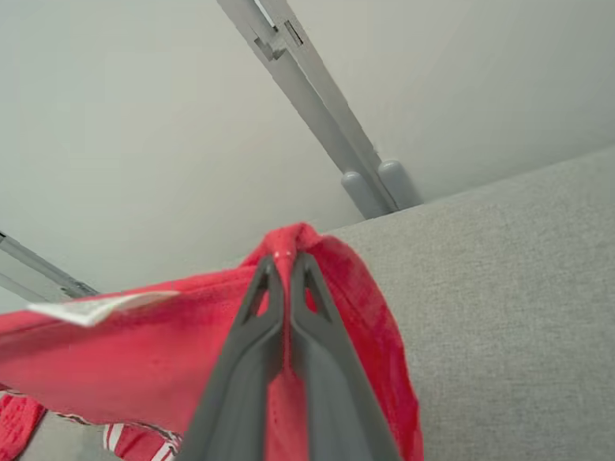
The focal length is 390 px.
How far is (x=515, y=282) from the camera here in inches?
10.52

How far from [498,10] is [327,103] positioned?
239mm

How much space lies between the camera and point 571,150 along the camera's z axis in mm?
582

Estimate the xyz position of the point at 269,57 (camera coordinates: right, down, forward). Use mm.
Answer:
(-55, -250, 558)

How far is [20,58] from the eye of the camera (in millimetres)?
620

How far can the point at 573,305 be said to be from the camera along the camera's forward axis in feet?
0.782

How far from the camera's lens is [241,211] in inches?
32.13

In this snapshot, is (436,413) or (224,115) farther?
(224,115)

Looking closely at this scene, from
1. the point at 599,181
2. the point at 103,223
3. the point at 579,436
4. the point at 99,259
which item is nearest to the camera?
the point at 579,436

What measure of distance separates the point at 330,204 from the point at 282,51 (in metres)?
0.299

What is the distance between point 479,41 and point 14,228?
47.30 inches

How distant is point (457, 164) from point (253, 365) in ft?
2.062

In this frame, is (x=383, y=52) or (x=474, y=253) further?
(x=383, y=52)

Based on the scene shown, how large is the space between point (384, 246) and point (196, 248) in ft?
2.221

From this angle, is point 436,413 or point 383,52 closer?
point 436,413

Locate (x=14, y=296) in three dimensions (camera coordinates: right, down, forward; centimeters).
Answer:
(-87.2, 19.7, 107.1)

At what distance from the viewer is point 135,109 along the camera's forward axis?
664 mm

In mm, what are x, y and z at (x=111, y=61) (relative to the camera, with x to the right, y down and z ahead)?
(-317, -274, 603)

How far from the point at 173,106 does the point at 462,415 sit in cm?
61.4

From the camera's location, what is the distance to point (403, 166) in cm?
65.6

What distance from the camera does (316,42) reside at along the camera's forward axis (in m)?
0.528

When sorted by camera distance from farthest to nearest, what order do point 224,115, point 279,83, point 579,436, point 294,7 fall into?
point 224,115 > point 279,83 > point 294,7 > point 579,436

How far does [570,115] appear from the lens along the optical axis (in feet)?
1.796
